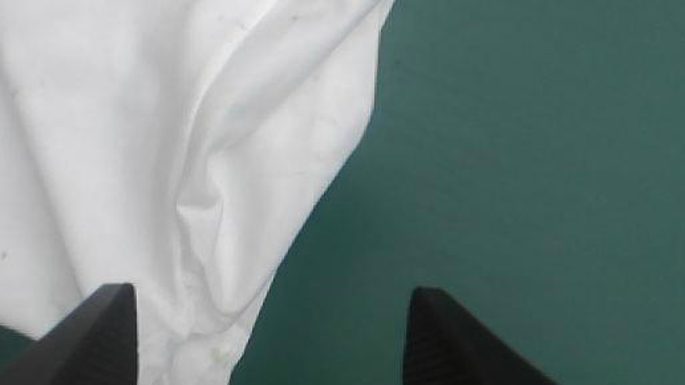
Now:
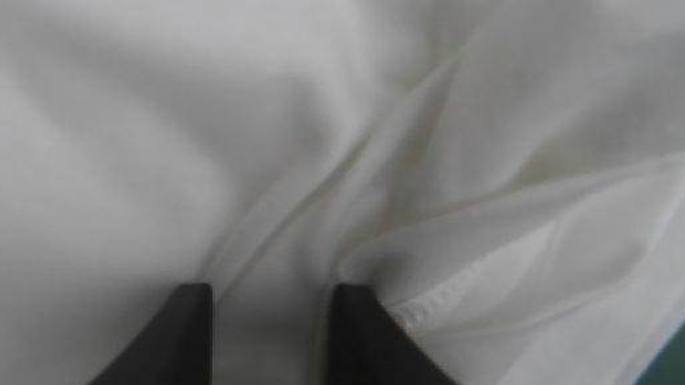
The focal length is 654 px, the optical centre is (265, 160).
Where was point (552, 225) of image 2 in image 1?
[289, 39]
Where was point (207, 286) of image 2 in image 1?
on the gripper
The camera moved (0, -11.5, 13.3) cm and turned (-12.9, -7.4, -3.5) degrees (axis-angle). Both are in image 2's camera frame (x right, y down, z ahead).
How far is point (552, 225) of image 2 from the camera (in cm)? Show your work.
In image 1: (289, 39)
Lens distortion: small
With the camera's turn undone = (289, 39) rotated by (12.9, 7.4, 3.5) degrees = (392, -121)
Disparity in y = -121 - 225 = -346 px
Pixels from centre = -121 - 160 = -281 px
Depth = (focal length × move down - pixels from centre × move ahead) / disparity = (654 × (-11.5) - (-281) × 13.3) / (-346) = (-7521 - (-3737.3)) / (-346) = -3783.7 / (-346) = 10.9 cm
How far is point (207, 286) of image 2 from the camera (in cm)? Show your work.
In image 1: it moves with the camera, so can't triangulate
Depth by eye ≈ 11.7 cm
